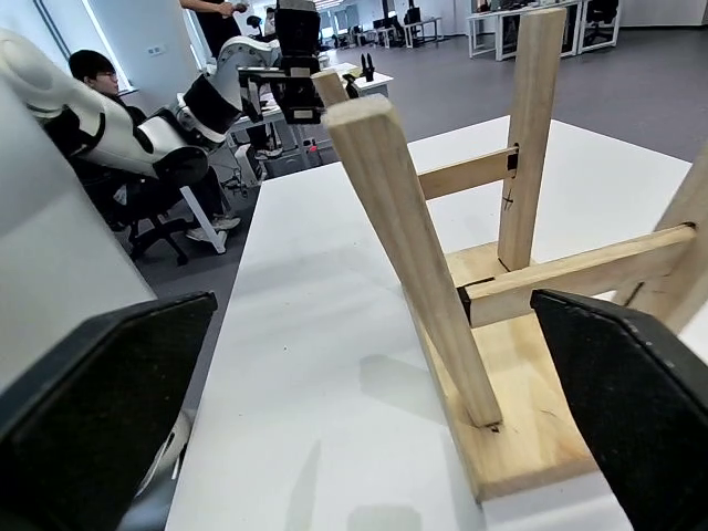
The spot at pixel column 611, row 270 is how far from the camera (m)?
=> Estimated at 0.162 m.
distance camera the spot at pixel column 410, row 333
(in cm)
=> Its depth is about 34.2 cm.
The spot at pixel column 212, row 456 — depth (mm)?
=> Somewhere near 282 mm.
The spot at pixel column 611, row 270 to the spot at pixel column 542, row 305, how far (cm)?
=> They're about 9.6 cm apart.
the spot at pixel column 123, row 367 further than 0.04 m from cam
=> yes
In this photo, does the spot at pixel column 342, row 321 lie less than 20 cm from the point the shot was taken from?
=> no
